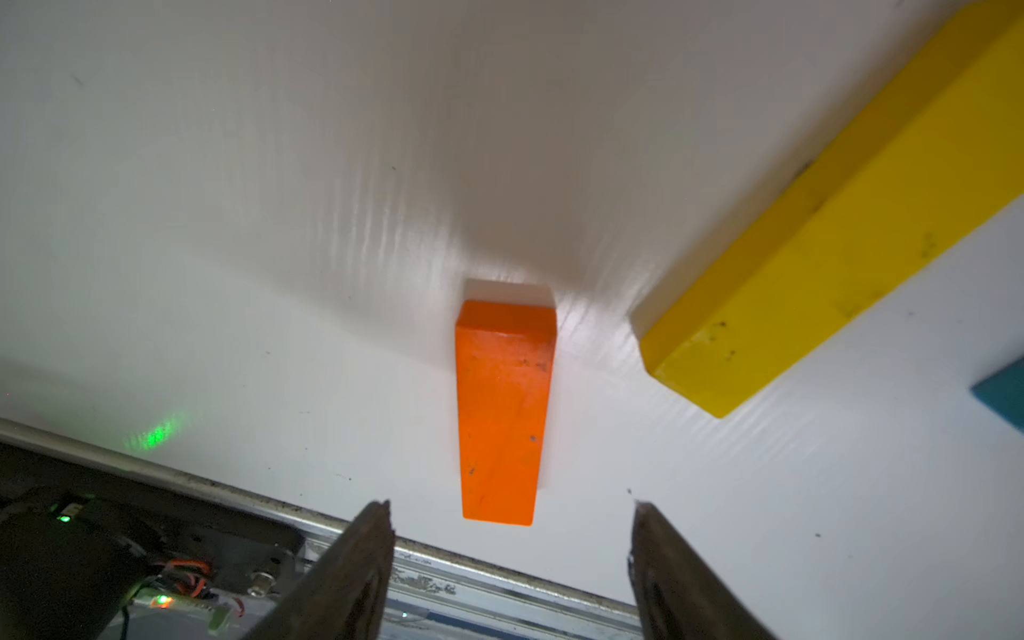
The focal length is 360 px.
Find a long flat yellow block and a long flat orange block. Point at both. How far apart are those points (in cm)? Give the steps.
Long flat yellow block: pixel (831, 222), depth ≈ 7.6 cm
Long flat orange block: pixel (502, 409), depth ≈ 11.2 cm
Gap across the image ≈ 8.4 cm
Depth gap = 11.2 - 7.6 = 3.6 cm
Total distance = √(gap across the image² + depth gap²) = √(8.4² + 3.6²) = 9.1 cm
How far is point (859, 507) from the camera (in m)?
0.14
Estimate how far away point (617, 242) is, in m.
0.10
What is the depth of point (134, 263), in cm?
11.4
